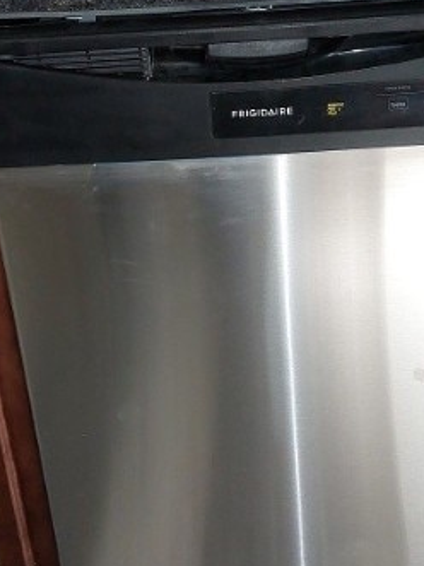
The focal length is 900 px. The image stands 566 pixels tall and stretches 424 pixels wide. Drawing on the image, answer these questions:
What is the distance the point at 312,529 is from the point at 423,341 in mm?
324

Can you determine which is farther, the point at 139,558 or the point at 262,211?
the point at 139,558

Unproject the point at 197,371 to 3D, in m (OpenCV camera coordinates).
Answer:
(-0.02, 0.11, 1.15)

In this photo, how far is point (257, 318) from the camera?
1.11 metres

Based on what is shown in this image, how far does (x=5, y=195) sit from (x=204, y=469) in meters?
0.45

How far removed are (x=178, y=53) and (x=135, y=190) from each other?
0.16 m

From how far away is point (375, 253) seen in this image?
1.06 metres

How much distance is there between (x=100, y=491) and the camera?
124cm

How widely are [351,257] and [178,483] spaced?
40cm

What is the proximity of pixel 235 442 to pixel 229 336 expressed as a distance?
158mm

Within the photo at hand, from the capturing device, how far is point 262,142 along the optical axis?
1.01m

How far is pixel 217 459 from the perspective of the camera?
1204 millimetres

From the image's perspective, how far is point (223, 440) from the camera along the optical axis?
1190 mm

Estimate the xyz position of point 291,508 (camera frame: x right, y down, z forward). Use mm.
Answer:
(109, 306, 1231)

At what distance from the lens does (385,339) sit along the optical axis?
1.11 m

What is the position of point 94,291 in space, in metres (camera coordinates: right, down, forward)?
(-0.14, 0.01, 1.11)

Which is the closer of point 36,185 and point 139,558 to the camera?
point 36,185

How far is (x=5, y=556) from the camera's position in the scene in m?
1.30

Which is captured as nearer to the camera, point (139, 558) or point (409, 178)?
point (409, 178)

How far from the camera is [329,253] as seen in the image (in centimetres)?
106

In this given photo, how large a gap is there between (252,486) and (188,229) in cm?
38
